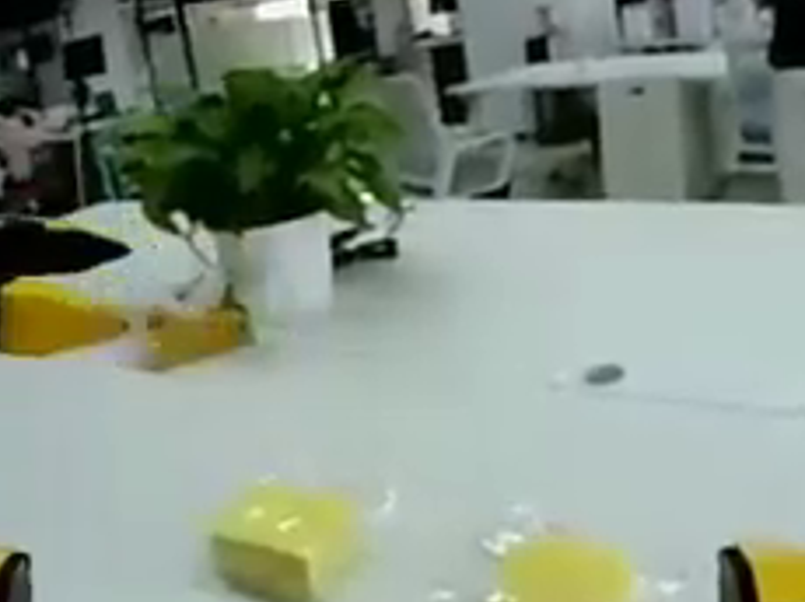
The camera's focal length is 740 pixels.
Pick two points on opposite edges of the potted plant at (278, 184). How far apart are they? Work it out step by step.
Physical span ≈ 31.3 cm
Edge pixels: (225, 79), (332, 291)
Apparent span = √((332 − 225)² + (291 − 79)²) = 237 px
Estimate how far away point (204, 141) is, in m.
0.87
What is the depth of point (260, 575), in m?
0.45
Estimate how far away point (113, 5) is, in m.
5.66
